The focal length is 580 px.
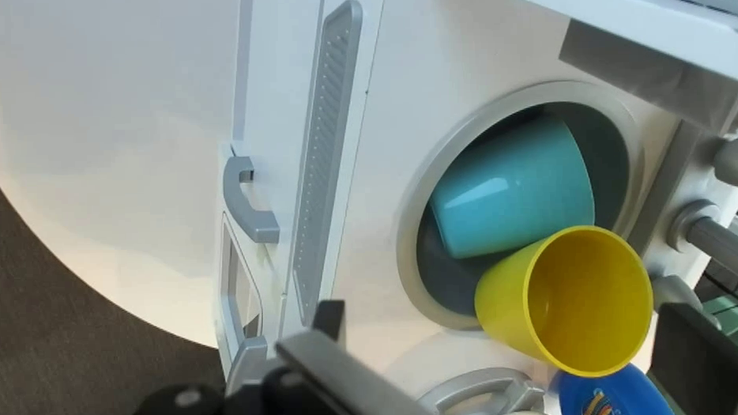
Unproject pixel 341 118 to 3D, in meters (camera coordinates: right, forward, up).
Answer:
(-0.013, 0.286, 0.043)

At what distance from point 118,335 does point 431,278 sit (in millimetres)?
1514

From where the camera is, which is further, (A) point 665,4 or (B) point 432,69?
(B) point 432,69

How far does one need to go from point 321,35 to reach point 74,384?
1.67 m

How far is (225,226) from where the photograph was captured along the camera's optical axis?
640mm

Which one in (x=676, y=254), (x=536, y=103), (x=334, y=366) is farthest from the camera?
(x=676, y=254)

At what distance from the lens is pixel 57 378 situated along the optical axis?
5.321ft

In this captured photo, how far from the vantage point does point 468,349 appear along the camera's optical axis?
0.37 m

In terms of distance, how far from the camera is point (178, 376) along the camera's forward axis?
5.821 feet

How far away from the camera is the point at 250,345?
456 mm

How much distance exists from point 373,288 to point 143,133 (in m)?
0.45

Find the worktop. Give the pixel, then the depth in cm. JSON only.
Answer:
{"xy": [453, 47], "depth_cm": 26.2}

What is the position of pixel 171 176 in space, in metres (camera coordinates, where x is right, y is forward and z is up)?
(-0.231, 0.696, 0.036)

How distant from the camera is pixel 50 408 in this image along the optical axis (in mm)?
1658

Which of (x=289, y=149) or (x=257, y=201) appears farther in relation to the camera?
(x=257, y=201)

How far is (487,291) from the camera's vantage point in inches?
13.14

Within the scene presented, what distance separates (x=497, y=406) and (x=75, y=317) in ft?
4.79

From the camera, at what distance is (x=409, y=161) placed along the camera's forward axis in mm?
283
